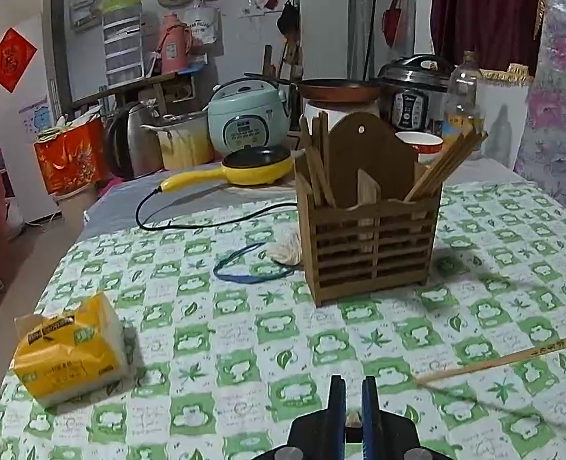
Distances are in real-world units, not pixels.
pixel (234, 18)–pixel (240, 42) distance: 0.19 m.
pixel (234, 18) camera depth: 2.10 m.
point-to-point distance pixel (393, 156)–pixel (258, 8): 2.25 m.
pixel (221, 212) depth estimate: 0.63 m.
